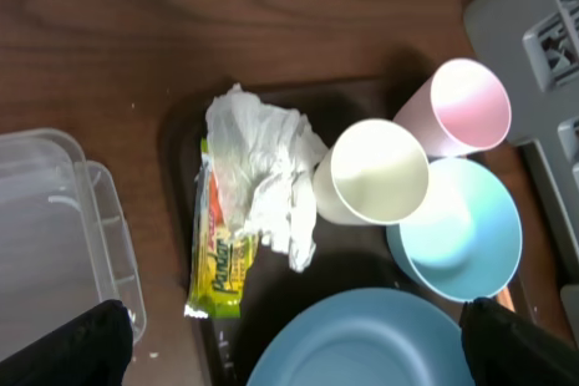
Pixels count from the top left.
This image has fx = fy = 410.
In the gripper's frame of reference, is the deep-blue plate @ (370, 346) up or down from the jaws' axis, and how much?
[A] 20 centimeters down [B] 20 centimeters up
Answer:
[A]
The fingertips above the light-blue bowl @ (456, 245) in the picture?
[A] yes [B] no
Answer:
[B]
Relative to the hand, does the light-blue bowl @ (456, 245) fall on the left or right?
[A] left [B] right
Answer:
[B]
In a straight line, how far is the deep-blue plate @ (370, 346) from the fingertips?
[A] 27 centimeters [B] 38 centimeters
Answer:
[A]
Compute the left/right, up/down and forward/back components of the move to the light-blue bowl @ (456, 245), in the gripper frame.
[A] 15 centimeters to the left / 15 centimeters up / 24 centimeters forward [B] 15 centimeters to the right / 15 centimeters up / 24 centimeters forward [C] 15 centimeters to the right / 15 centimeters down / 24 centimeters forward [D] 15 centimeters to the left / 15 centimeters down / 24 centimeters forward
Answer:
[C]
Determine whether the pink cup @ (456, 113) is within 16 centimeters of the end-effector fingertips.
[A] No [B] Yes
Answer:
[A]
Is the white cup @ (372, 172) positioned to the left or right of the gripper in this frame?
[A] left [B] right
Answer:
[B]
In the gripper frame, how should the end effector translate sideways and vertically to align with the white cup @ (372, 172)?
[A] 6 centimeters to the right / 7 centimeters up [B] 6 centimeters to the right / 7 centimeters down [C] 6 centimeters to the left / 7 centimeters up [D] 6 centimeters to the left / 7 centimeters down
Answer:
[B]
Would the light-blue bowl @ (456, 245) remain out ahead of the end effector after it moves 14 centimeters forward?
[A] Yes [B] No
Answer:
[A]
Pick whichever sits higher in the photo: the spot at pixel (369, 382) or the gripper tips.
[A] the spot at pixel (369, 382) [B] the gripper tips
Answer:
[B]
